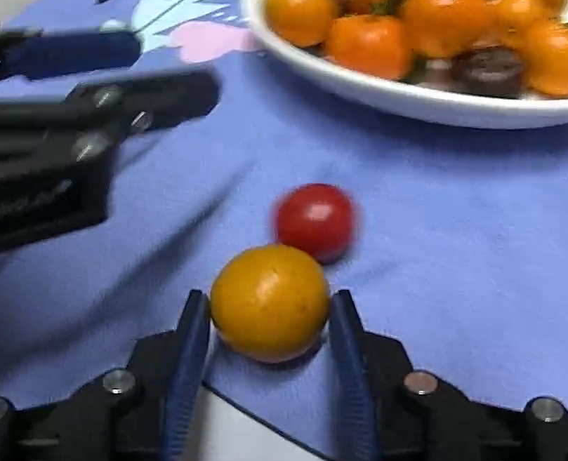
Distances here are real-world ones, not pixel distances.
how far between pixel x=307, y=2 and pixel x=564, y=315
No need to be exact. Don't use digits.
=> one hundred seventy-six millimetres
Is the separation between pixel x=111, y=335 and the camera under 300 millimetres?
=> yep
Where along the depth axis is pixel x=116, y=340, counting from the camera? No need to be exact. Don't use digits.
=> one hundred fifty-two millimetres
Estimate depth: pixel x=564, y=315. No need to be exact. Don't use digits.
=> one hundred thirty-two millimetres
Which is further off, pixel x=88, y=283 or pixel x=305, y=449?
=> pixel x=88, y=283
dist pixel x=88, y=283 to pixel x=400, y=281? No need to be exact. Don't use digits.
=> one hundred twenty-six millimetres
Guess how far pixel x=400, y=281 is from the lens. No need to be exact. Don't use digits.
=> one hundred fifty-three millimetres
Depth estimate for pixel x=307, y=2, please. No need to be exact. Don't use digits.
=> one hundred eighty-four millimetres
